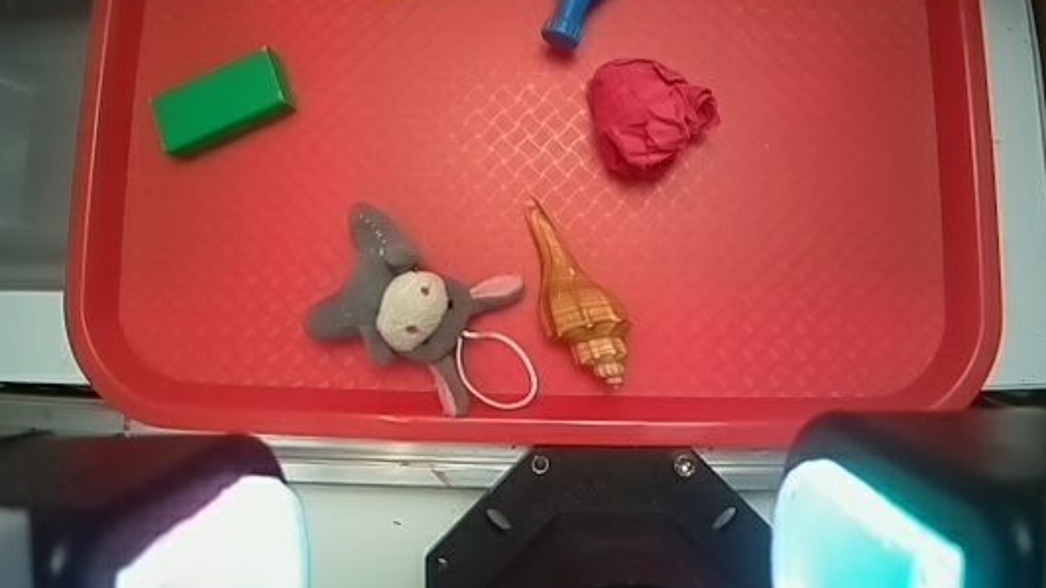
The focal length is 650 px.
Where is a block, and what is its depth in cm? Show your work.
Location: (221, 101)
Edge pixels: (155, 133), (284, 75)
Size in the image = sqrt((284 - 155)^2 + (133 - 75)^2) = 141 px
Actual size ≈ 6.7 cm
Distance from the camera = focal length * actual size / size in the image = 650 * 6.7 / 141 = 30.9 cm
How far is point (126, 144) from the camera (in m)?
0.31
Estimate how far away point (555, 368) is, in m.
0.29
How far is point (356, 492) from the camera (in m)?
0.29
